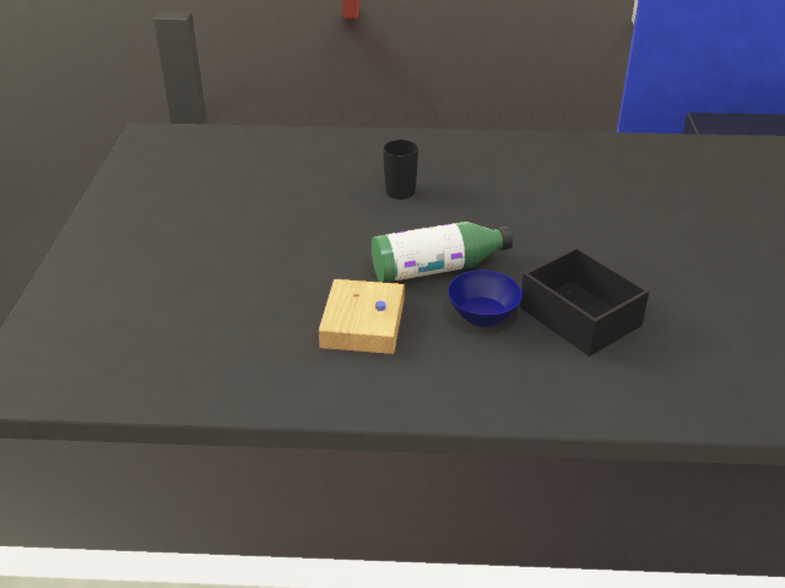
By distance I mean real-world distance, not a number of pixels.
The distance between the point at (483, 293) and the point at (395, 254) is 120 mm.
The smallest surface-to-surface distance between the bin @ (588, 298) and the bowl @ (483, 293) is 5 mm.
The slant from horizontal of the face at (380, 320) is 0°.
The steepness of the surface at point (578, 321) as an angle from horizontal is 90°.
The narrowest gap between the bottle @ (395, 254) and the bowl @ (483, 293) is 35 mm.
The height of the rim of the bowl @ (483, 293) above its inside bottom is 29 mm.
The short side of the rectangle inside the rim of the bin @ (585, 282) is 85 mm.
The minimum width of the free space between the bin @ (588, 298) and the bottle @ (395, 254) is 77 mm.
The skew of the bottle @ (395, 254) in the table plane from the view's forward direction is 74°.
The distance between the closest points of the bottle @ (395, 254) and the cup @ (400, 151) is 145 mm.
